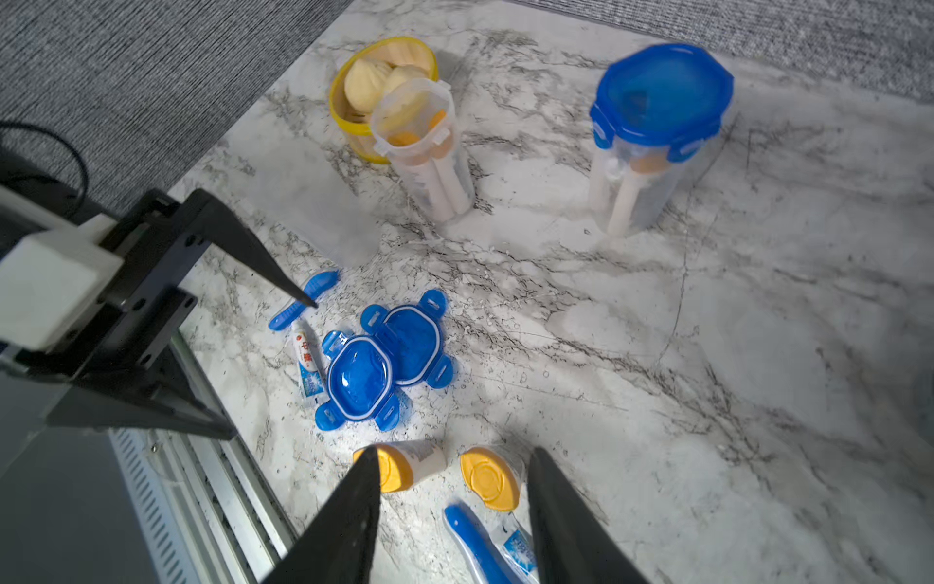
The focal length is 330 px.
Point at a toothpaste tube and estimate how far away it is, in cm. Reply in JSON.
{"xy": [309, 378], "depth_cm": 37.4}
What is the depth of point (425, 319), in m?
0.371
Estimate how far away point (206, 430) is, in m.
0.193
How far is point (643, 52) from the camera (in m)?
0.253
